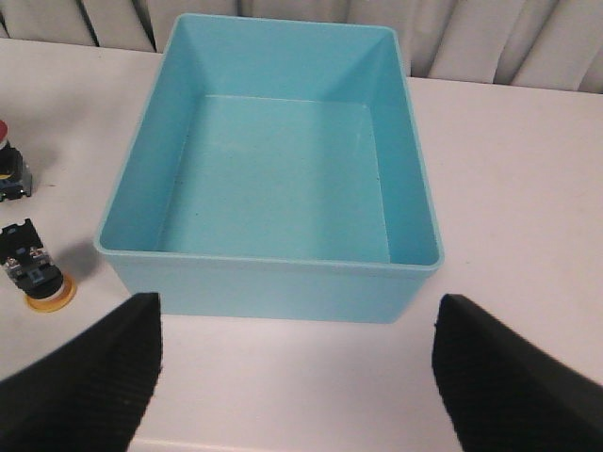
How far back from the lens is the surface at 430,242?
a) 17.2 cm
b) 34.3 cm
b) 34.3 cm
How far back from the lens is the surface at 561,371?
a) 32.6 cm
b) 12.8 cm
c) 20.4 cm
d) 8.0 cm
d) 8.0 cm
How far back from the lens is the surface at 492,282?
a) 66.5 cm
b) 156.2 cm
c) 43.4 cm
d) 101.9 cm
c) 43.4 cm
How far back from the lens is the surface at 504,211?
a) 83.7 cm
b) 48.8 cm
b) 48.8 cm
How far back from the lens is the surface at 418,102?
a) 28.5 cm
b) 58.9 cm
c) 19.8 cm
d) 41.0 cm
b) 58.9 cm
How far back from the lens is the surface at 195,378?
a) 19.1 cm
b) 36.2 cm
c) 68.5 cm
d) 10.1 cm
b) 36.2 cm
